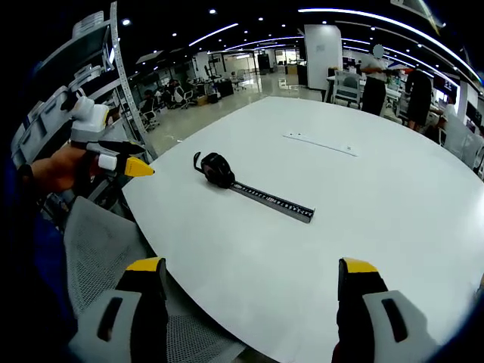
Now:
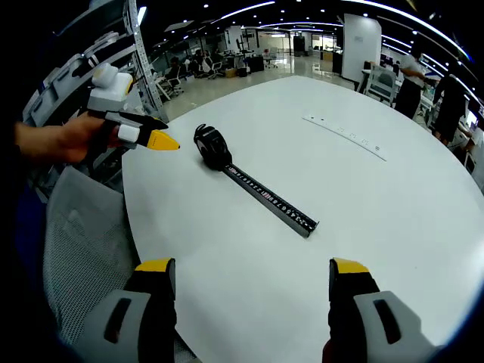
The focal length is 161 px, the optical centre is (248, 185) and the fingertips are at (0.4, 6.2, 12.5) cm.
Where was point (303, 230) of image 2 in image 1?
[304, 218]
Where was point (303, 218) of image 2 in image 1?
[303, 209]
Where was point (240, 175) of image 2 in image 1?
[245, 188]
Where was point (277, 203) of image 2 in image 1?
[281, 203]
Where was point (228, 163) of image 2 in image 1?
[232, 181]
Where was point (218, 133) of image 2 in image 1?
[222, 157]
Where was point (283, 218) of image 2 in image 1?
[287, 212]
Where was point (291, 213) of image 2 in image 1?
[293, 208]
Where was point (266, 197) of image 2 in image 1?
[271, 201]
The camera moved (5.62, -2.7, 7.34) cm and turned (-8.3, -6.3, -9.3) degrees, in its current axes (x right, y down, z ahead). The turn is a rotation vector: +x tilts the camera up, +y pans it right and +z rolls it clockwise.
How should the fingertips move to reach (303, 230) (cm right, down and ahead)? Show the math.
Match in image 1: (304, 218)
Lens distortion: small
With the camera's turn undone = (304, 218) rotated by (8.3, 6.3, 9.3) degrees = (319, 205)
Parallax in y = 205 - 230 = -25 px
Pixels from centre = 205 - 185 = 20 px
Depth = (focal length · move down - pixels from centre · move ahead) / parallax = (161 · (-2.7) - 20 · 7.34) / (-25) = (-434.7 - 146.8) / (-25) = -581.5 / (-25) = 23.3 cm
Right of the camera ≈ 8.6 cm
Down from the camera ≈ 7.0 cm
From the fingertips = (right, down, depth) - fingertips = (8.6, 7.0, 23.3) - (0.4, 6.2, 12.5) = (8.2, 0.8, 10.8) cm
If I closed now, would that point be between the fingertips? no
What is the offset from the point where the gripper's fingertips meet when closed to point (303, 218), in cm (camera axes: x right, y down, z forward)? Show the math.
Match in image 1: (303, 209)
Lens distortion: small
With the camera's turn undone = (303, 209) rotated by (8.3, 6.3, 9.3) degrees = (320, 196)
Parallax in y = 196 - 218 = -22 px
Pixels from centre = 196 - 185 = 11 px
Depth = (focal length · move down - pixels from centre · move ahead) / parallax = (161 · (-2.7) - 11 · 7.34) / (-22) = (-434.7 - 80.74) / (-22) = -515.44 / (-22) = 23.4 cm
Right of the camera ≈ 8.6 cm
Down from the camera ≈ 5.1 cm
From the fingertips = (right, down, depth) - fingertips = (8.6, 5.1, 23.4) - (0.4, 6.2, 12.5) = (8.2, -1.1, 10.9) cm
If I closed now, would that point be between the fingertips? no
